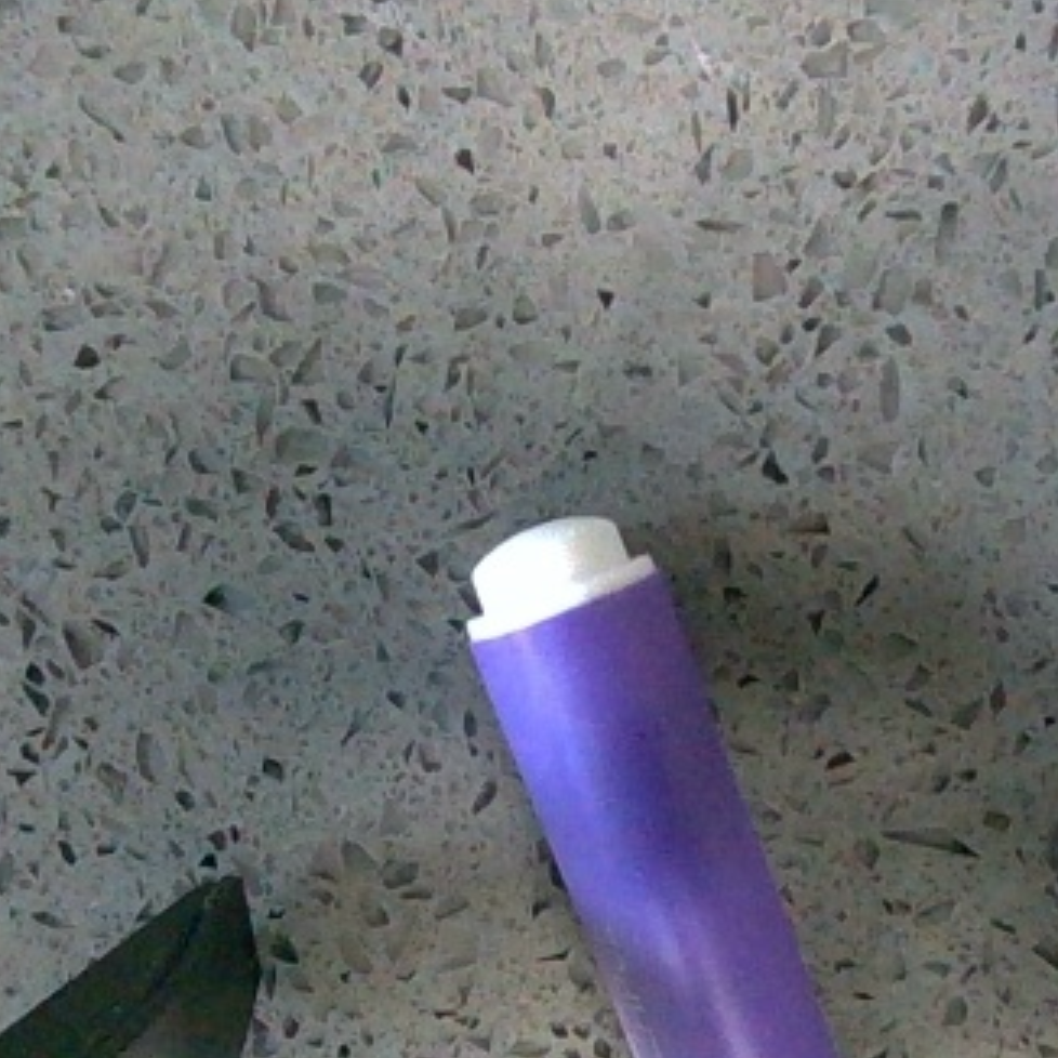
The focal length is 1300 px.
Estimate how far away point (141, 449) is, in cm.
10.1
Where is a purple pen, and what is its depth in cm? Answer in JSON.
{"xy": [585, 660], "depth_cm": 9.4}
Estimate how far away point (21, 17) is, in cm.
9.9
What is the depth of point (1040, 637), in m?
0.109
